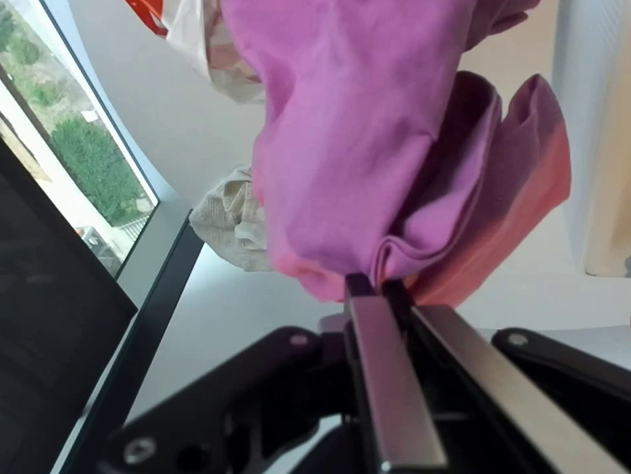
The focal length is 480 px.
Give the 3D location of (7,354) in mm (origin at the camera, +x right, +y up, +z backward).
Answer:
(-757, -289, -1143)

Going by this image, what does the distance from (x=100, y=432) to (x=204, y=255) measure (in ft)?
2.250

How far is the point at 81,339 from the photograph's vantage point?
1.364 m

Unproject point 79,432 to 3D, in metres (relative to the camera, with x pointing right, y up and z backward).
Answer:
(-0.677, -0.561, -1.343)

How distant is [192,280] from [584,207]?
4.694 feet

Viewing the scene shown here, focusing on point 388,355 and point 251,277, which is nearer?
point 388,355

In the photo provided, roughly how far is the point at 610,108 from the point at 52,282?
4.264 ft

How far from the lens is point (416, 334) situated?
13.5 centimetres

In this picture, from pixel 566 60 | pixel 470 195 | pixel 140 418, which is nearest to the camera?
pixel 140 418

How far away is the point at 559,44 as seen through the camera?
1.590ft

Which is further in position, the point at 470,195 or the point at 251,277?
the point at 251,277

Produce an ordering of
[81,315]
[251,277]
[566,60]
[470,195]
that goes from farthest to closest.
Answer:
[251,277]
[81,315]
[566,60]
[470,195]

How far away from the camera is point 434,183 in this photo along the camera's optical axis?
0.153 m

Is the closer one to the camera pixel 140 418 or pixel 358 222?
pixel 140 418

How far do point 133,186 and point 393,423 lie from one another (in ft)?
7.346

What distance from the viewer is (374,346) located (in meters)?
0.108

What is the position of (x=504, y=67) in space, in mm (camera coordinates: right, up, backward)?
(196, 176, -516)

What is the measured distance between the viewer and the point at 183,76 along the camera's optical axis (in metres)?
0.605

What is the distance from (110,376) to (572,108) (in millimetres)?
1421

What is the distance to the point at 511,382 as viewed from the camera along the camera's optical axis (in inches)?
3.86

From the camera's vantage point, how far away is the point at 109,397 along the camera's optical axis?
4.567 ft

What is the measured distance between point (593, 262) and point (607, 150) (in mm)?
138

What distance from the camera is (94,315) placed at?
140.3 cm
